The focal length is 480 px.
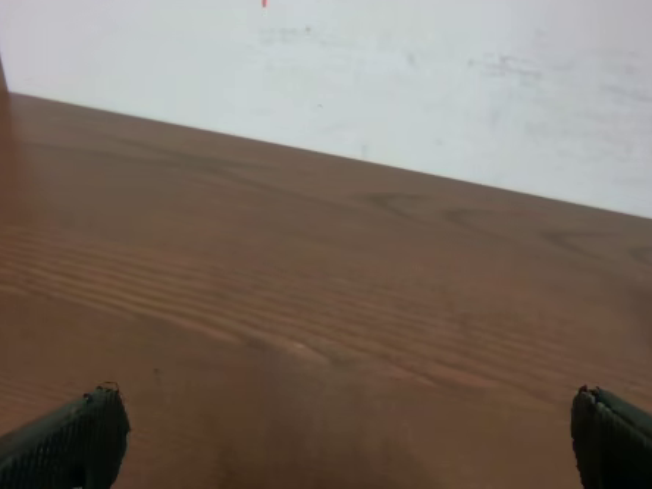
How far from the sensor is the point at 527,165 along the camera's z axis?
56.7 centimetres

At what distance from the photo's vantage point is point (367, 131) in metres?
0.586

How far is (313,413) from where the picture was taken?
0.940ft

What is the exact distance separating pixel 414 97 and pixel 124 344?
1.342ft

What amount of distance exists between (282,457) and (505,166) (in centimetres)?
44.9

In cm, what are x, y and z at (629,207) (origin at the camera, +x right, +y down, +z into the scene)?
(37.3, -4.5, 56.9)

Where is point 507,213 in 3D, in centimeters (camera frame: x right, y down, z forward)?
(21.0, -3.6, 54.3)

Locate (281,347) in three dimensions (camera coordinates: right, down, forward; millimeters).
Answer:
(-30, 71, 329)

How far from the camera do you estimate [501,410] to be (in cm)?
30.4

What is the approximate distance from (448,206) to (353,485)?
0.358 metres

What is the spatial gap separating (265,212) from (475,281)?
0.211 meters

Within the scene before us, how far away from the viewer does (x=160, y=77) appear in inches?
23.80

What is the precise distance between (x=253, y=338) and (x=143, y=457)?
0.340 feet

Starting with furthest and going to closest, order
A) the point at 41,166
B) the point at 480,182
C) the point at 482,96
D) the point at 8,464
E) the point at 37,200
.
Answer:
the point at 480,182, the point at 482,96, the point at 41,166, the point at 37,200, the point at 8,464

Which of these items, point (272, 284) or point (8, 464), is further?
point (272, 284)

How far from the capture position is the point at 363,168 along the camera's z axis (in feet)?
1.954

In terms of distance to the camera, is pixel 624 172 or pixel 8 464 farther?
pixel 624 172

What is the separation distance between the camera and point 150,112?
2.079 feet

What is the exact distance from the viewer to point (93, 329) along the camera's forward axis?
32.2 centimetres

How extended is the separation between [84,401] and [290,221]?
1.266ft

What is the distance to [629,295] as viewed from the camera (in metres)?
0.431

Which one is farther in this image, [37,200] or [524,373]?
[37,200]

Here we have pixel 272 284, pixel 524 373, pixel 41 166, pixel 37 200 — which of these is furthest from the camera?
pixel 41 166
